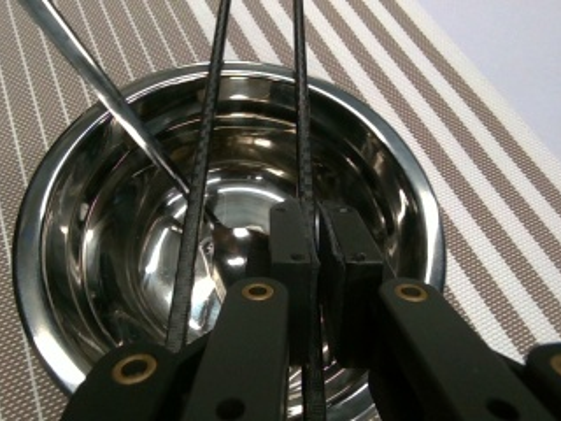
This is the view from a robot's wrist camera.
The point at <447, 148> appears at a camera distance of 8.3 inches.
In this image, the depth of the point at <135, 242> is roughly 6.1 inches.
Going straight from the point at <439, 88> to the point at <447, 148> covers 1.7 inches.
